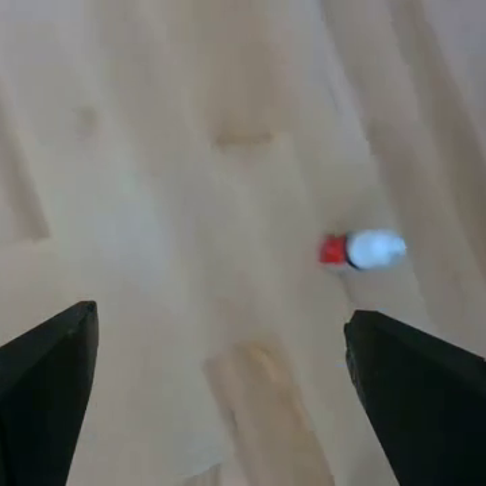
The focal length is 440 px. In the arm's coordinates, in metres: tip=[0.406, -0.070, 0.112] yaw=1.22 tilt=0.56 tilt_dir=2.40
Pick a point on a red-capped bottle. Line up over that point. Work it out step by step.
Red-capped bottle: at (362, 250)
Spot straight below the gripper: (161, 321)
Gap right in the picture ≈ 0.088 m
Gap up in the picture ≈ 0.031 m
Picture right, in the arm's axes = (cos(yaw), sin(yaw)) = (cos(1.22), sin(1.22)) = (0.344, 0.939)
Picture up, in the arm's axes = (-sin(yaw), cos(yaw)) = (-0.939, 0.344)
Move = gap right · picture right + gap up · picture up = 0.088 · (0.344, 0.939) + 0.031 · (-0.939, 0.344) = (0.001, 0.093) m
New position = tip + move = (0.406, -0.070) + (0.001, 0.093) = (0.407, 0.023) m
Distance to move = √(0.001² + 0.093²) = 0.093 m
Lined up before the move (within 0.02 m)? 0.093 ≥ 0.02, so no
